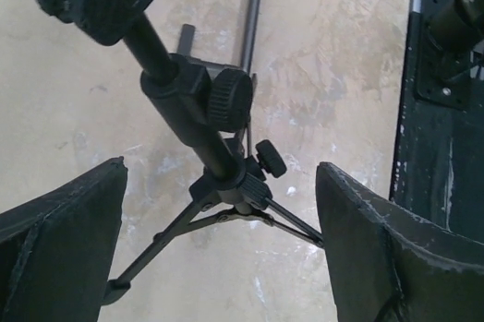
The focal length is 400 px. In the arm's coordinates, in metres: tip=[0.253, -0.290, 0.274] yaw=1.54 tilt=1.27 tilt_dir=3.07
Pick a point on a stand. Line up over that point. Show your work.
Stand: at (202, 103)
Where the gripper would land: (210, 200)
Offset right in the image ≈ -0.009 m
Offset up in the image ≈ 0.019 m
Image right, in the arm's axes = (cos(yaw), sin(yaw)) = (cos(1.54), sin(1.54)) = (0.031, 1.000)
Image up, in the arm's axes = (-sin(yaw), cos(yaw)) = (-1.000, 0.031)
Move = offset right × image right + offset up × image up = -0.009 × (0.031, 1.000) + 0.019 × (-1.000, 0.031) = (-0.019, -0.008) m
Target = tip + move = (0.253, -0.290) + (-0.019, -0.008) = (0.234, -0.298) m
Length of the move = √((-0.019)² + (-0.008)²) = 0.021 m
Lined up to begin with (within 0.02 m)? 0.021 ≥ 0.02, so no
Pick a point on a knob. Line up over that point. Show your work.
Knob: at (229, 103)
Where the gripper would land: (210, 200)
Offset right in the image ≈ 0.001 m
Offset up in the image ≈ 0.016 m
Image right, in the arm's axes = (cos(yaw), sin(yaw)) = (cos(1.54), sin(1.54)) = (0.031, 1.000)
Image up, in the arm's axes = (-sin(yaw), cos(yaw)) = (-1.000, 0.031)
Move = offset right × image right + offset up × image up = 0.001 × (0.031, 1.000) + 0.016 × (-1.000, 0.031) = (-0.016, 0.001) m
Target = tip + move = (0.253, -0.290) + (-0.016, 0.001) = (0.237, -0.289) m
Length of the move = √((-0.016)² + 0.001²) = 0.016 m
Lined up to begin with (within 0.02 m)? 0.016 < 0.02, so yes
